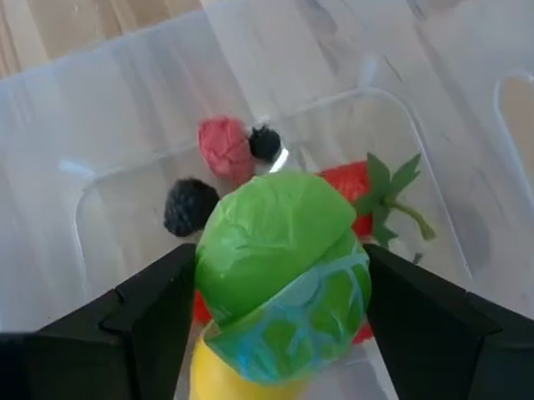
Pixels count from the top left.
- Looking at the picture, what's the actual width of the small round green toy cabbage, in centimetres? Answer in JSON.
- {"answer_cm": 4.2}
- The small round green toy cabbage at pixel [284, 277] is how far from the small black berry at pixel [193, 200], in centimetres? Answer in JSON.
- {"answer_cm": 7.6}
